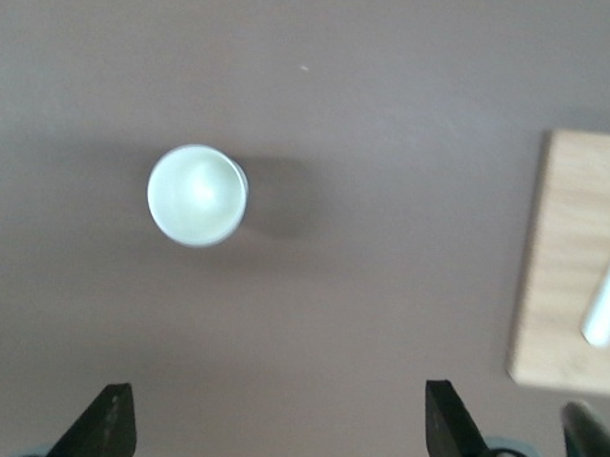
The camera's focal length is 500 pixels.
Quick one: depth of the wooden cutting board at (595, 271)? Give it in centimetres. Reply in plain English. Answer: From the viewpoint of this photo, the wooden cutting board at (595, 271) is 44.5cm away.
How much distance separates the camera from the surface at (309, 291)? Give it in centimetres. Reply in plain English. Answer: The range from the camera to the surface at (309, 291) is 47.4cm.
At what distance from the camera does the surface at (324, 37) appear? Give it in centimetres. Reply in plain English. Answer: Along the camera's viewing axis, the surface at (324, 37) is 43.3cm out.
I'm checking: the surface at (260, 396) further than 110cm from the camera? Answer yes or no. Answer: no
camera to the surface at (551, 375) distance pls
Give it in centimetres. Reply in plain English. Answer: Seen from the camera, the surface at (551, 375) lies at a depth of 46.5cm.
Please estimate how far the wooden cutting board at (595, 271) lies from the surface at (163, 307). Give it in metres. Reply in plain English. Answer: Going straight from the wooden cutting board at (595, 271) to the surface at (163, 307) covers 0.405m.
